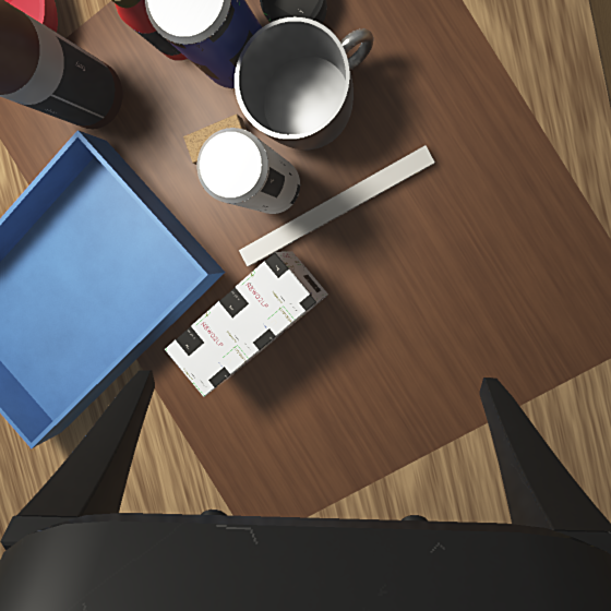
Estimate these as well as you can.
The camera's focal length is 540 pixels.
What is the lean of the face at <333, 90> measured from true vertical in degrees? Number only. 90
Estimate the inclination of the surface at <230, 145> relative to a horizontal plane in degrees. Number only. 0
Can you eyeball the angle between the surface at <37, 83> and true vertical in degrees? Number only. 0
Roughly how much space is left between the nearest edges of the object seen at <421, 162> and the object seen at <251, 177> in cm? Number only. 1.2
